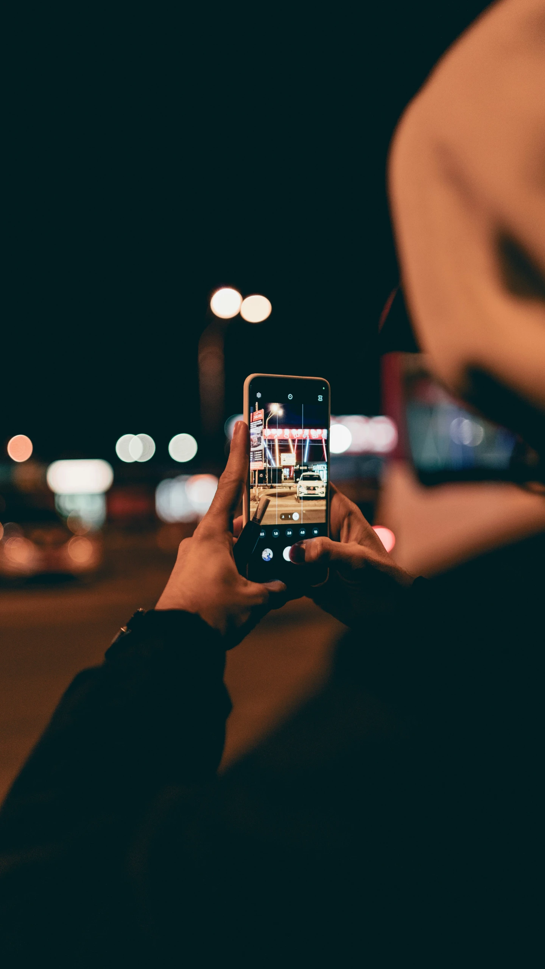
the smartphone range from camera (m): 0.580
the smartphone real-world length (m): 0.153
